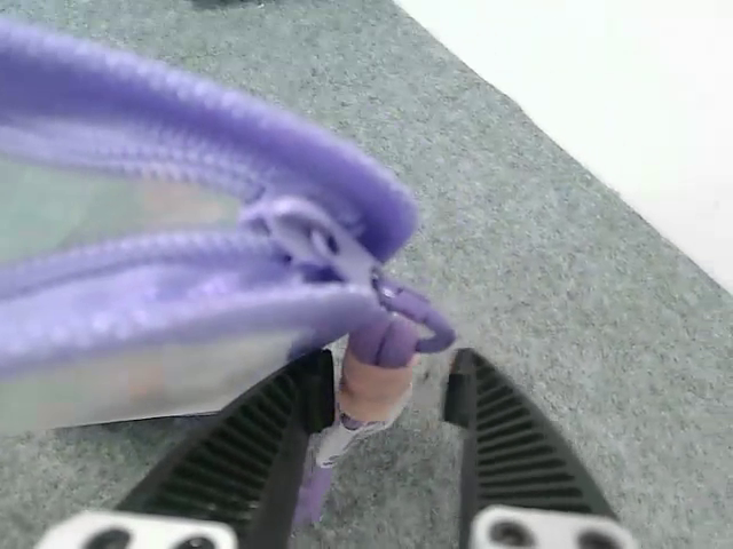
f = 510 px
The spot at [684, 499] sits 10 inches from the camera.
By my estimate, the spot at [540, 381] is 11 inches from the camera.
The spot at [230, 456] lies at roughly 4 inches from the camera.
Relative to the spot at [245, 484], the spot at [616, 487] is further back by 7 inches.
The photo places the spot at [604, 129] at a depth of 14 inches.
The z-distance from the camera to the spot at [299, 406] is 4 inches.
